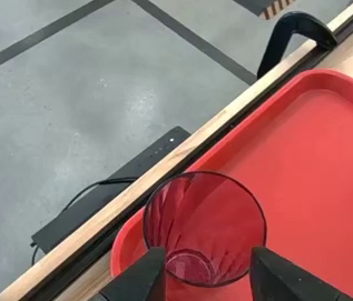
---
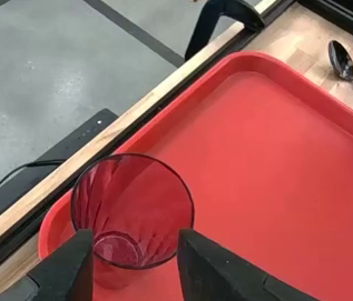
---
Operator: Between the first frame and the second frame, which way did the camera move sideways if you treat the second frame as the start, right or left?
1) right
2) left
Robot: 2
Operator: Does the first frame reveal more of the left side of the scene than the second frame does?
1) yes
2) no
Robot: 1
